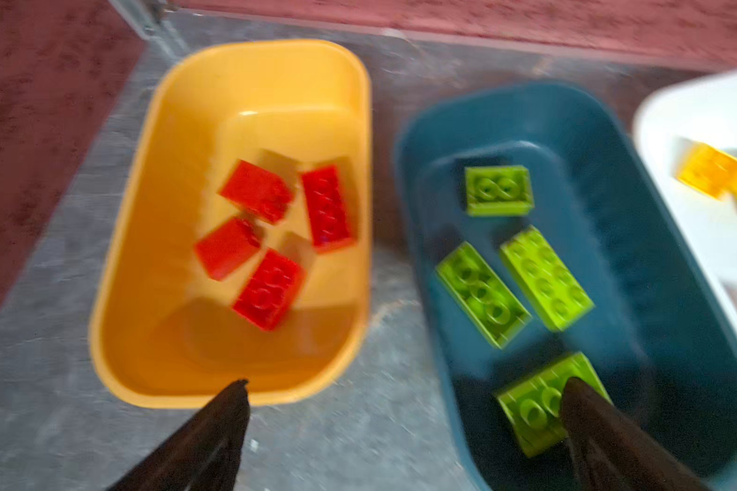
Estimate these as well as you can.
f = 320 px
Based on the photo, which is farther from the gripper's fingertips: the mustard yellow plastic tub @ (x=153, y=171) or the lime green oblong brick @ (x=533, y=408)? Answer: mustard yellow plastic tub
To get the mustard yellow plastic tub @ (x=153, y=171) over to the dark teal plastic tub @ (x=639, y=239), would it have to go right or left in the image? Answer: right
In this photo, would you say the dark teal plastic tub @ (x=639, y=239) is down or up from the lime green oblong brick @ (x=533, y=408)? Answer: up
